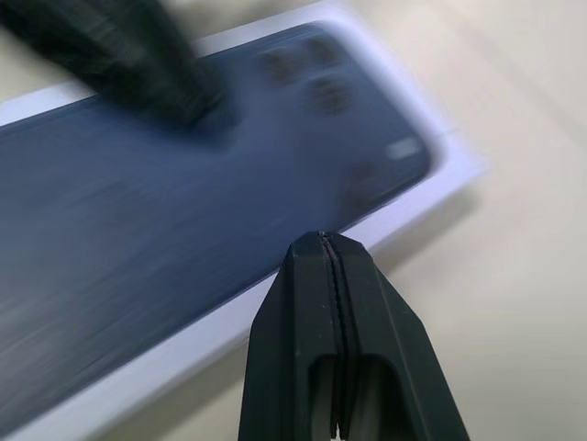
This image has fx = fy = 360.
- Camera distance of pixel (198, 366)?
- 8.8 cm.
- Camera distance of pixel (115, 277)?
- 8.7 cm.
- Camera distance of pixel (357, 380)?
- 6.2 cm.
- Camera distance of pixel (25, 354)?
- 7.8 cm.
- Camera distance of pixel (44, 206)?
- 9.1 cm.
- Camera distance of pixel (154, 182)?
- 9.8 cm.
